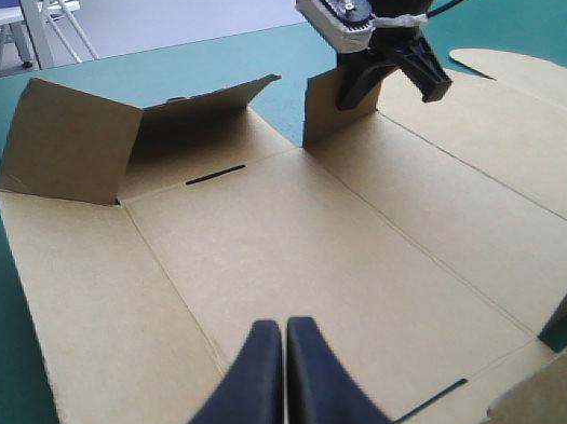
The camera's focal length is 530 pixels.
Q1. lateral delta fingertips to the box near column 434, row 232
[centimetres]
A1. It's 12.6 centimetres to the right.

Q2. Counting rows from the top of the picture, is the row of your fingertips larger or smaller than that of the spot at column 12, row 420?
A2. The row number is smaller for the fingertips.

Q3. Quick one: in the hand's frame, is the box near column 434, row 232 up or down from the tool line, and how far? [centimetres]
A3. Move 9.0 centimetres down.

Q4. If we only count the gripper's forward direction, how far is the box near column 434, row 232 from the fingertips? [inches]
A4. The box near column 434, row 232: 11.4 inches.

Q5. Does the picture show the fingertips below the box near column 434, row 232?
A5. Yes.

